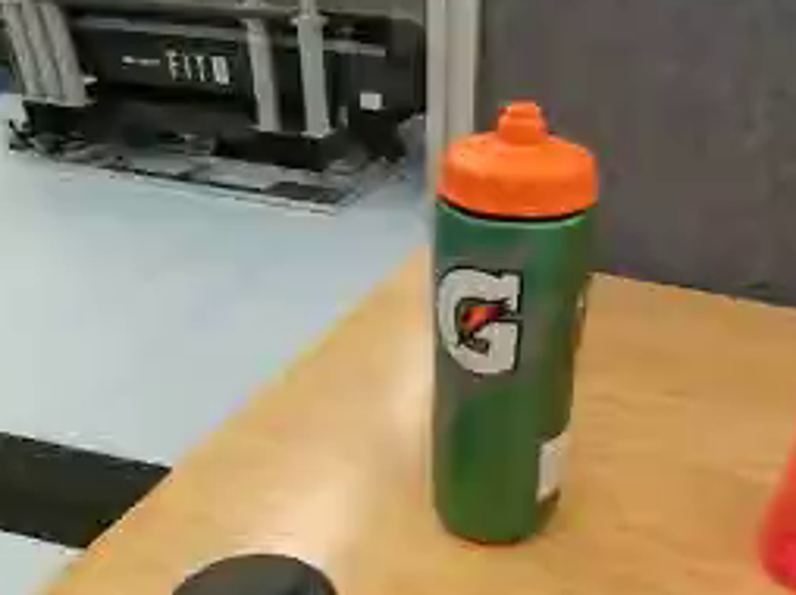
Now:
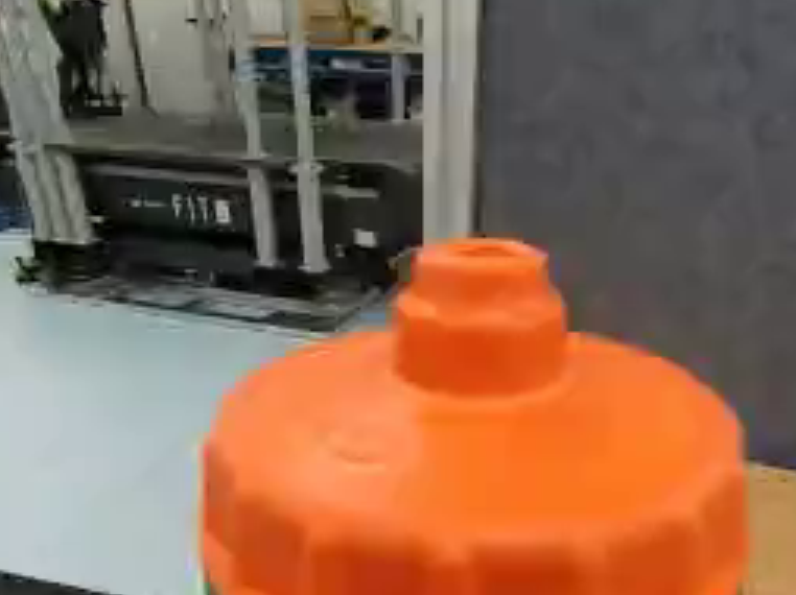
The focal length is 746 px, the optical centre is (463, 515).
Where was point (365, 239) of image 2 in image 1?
[370, 102]
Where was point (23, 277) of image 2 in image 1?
[16, 143]
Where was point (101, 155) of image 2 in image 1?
[92, 6]
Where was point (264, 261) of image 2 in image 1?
[265, 125]
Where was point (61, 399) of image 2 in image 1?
[63, 270]
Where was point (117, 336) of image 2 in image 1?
[117, 207]
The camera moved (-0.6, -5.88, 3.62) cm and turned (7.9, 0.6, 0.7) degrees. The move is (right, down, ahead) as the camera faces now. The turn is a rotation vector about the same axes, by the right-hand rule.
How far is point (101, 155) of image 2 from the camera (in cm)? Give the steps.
Match in image 1: (92, 6)
Lens distortion: too large to triangulate
Estimated depth ≈ 269.0 cm
